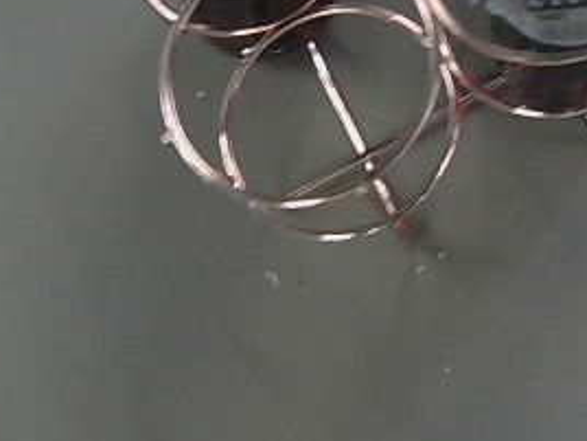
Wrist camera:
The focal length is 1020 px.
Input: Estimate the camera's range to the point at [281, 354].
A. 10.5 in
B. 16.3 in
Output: B
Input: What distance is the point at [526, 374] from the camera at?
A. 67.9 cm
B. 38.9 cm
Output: B
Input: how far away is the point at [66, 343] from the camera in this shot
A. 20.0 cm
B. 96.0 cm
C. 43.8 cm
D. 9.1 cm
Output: C
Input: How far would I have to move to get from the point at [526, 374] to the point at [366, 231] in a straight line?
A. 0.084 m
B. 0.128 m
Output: A
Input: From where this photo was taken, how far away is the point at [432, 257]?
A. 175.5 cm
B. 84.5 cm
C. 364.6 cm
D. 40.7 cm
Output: D
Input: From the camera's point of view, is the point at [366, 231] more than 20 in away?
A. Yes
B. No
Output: B
